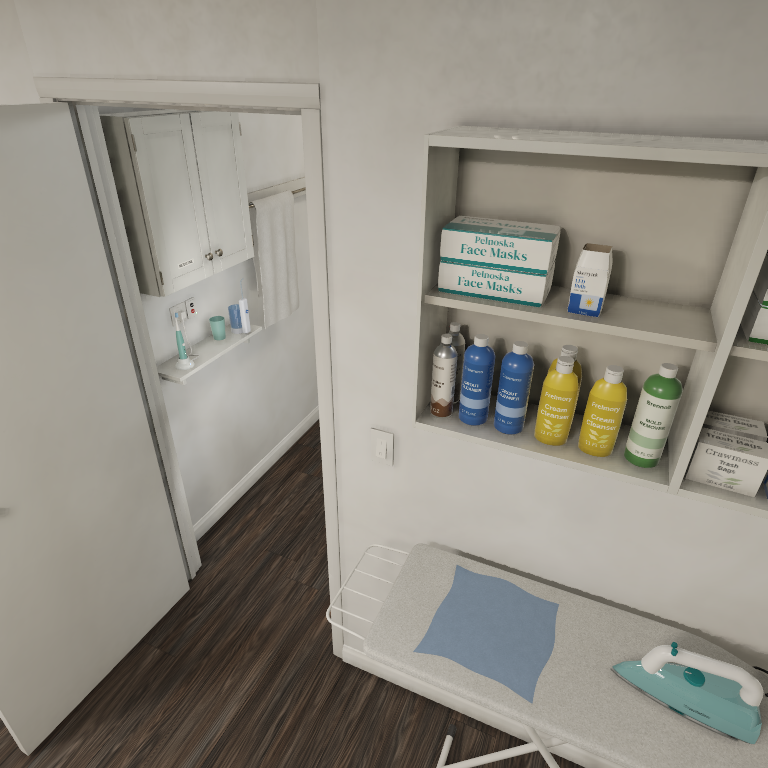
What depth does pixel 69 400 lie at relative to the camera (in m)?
1.704

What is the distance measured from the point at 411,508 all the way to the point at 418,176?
3.154ft

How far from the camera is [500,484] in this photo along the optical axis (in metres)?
1.479

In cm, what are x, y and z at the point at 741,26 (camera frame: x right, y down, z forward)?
(57.0, -57.0, 86.4)

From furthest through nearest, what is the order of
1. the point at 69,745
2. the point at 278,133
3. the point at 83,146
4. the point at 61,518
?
the point at 278,133, the point at 69,745, the point at 61,518, the point at 83,146

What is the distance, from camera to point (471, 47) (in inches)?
40.60

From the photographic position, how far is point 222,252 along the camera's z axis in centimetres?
219.1

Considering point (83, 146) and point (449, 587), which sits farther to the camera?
point (83, 146)

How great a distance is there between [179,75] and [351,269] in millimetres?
619

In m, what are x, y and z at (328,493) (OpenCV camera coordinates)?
(-0.182, 0.359, 1.777)

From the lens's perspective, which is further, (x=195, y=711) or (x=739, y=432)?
(x=195, y=711)

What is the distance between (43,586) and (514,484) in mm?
1550

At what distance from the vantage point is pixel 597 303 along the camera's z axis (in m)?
1.003

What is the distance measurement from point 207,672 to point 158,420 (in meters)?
1.019

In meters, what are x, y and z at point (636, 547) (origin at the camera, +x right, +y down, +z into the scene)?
(0.649, 0.420, 1.393)

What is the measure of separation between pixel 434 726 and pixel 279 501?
1.410 meters

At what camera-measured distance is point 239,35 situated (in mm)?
1204

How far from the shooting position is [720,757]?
1.097 m

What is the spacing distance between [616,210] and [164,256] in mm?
1540

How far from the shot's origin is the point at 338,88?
3.834 feet

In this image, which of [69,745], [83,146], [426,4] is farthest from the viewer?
[69,745]

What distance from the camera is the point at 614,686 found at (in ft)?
4.009

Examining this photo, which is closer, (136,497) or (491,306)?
(491,306)
